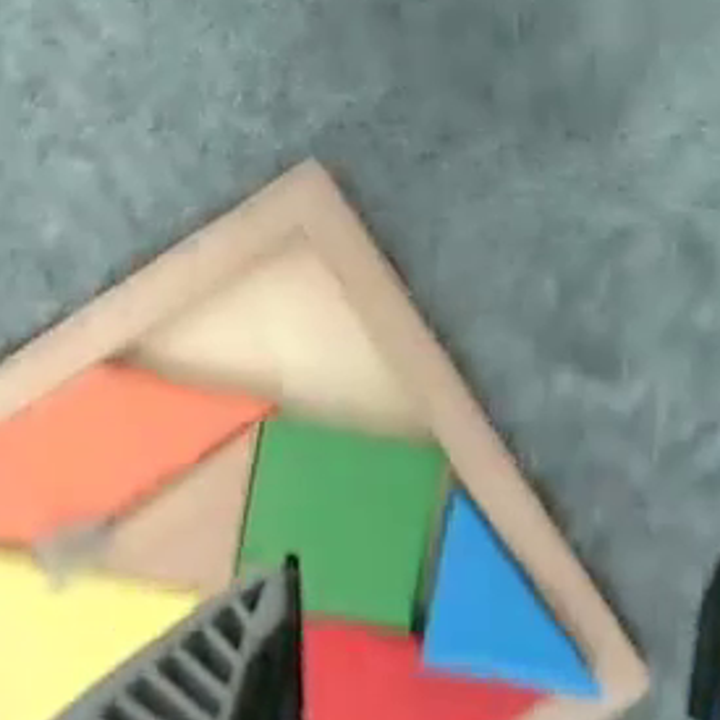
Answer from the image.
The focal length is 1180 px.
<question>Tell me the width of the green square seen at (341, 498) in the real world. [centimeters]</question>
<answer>Probably around 3.5 centimeters.</answer>
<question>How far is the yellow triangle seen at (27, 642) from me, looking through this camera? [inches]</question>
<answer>Roughly 8.9 inches.</answer>
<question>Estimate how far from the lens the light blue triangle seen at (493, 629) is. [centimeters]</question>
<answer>It's 22.5 centimeters away.</answer>
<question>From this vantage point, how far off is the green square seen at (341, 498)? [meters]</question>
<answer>0.224 meters from the camera.</answer>
